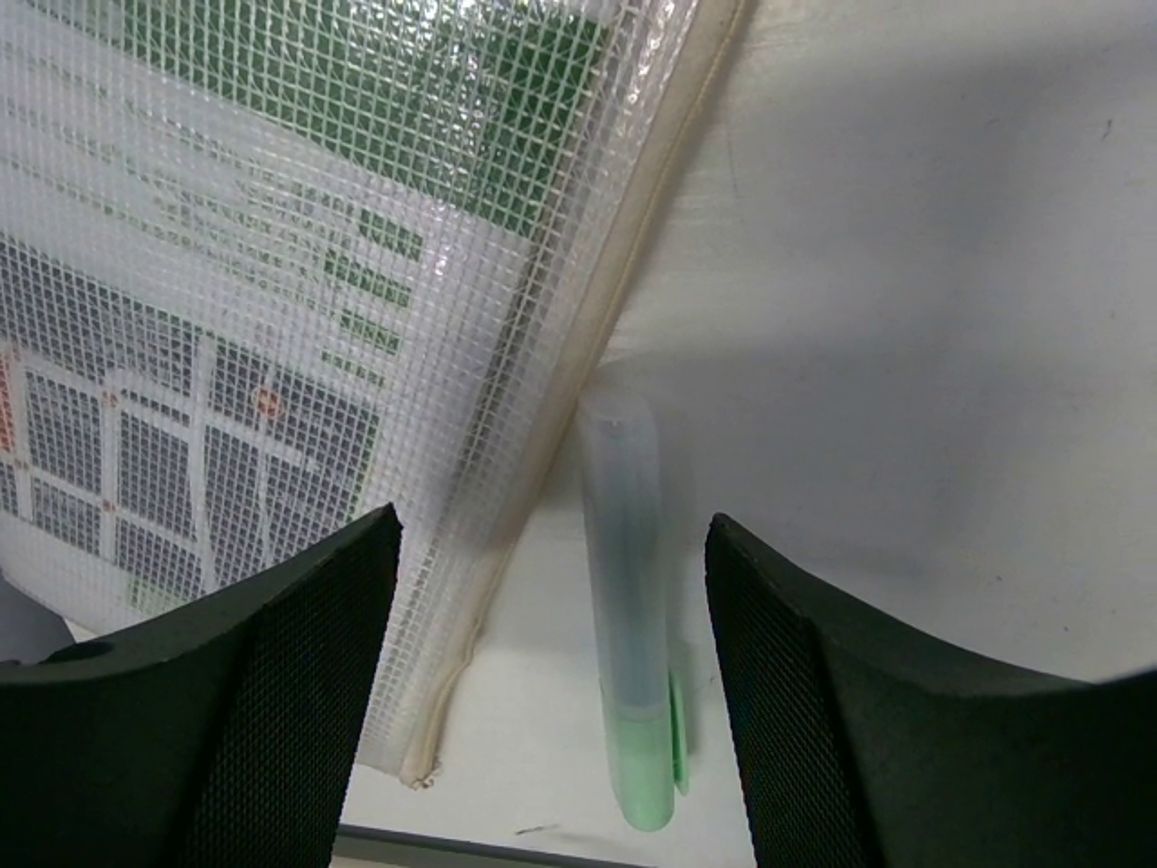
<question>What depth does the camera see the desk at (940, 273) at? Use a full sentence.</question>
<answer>The desk at (940, 273) has a depth from the camera of 12.7 cm.</answer>
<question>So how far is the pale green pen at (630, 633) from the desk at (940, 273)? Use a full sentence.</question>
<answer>The straight-line distance between the pale green pen at (630, 633) and the desk at (940, 273) is 9.7 cm.</answer>
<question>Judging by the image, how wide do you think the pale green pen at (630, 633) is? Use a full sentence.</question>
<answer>The pale green pen at (630, 633) has a width of 1.7 cm.</answer>
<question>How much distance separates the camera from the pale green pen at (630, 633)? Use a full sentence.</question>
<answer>Looking through the camera, the pale green pen at (630, 633) is about 16.0 cm away.</answer>
